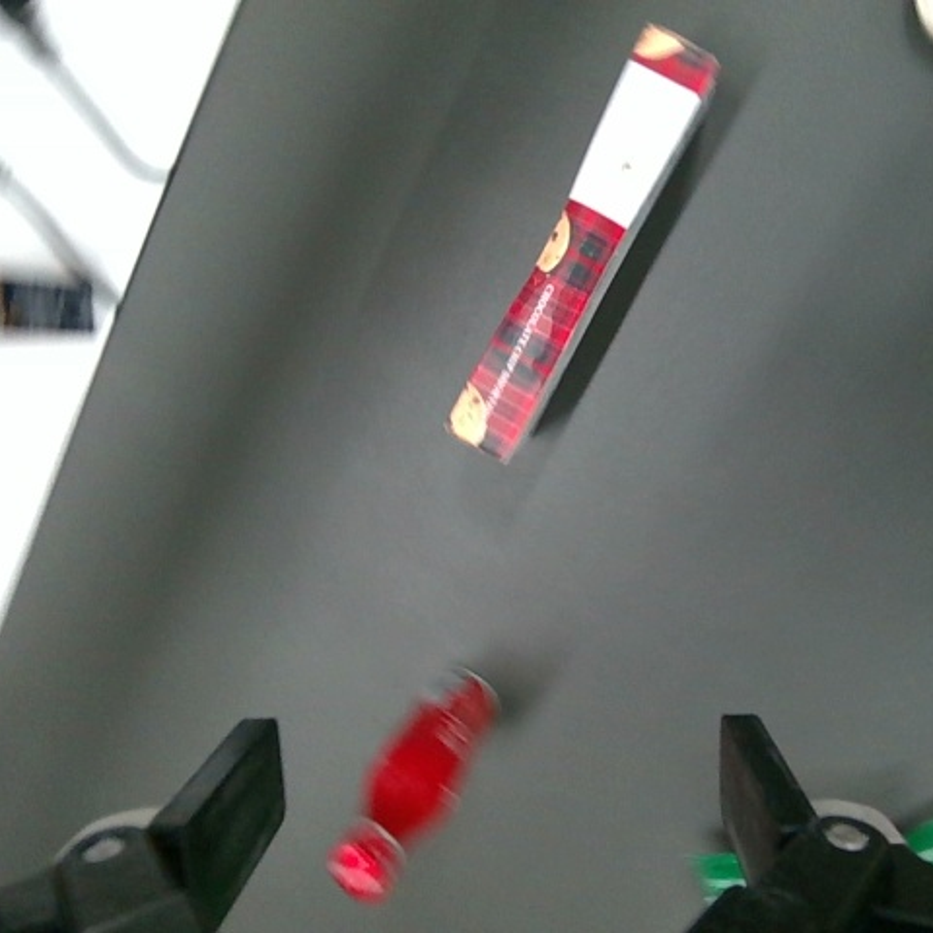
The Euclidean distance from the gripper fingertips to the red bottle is 30.0 cm.
